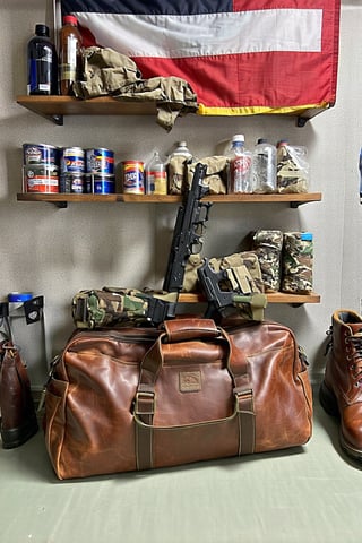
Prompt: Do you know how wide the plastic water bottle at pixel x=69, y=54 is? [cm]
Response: 5.0 centimetres

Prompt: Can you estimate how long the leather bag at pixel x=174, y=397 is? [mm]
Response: 546 millimetres

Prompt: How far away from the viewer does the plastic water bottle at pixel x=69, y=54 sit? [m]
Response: 1.231 metres

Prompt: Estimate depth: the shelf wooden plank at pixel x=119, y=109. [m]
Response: 1.286 metres

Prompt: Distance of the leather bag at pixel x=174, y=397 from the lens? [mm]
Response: 1081 millimetres

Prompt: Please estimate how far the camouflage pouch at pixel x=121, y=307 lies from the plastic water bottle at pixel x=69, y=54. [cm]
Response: 60.1 centimetres

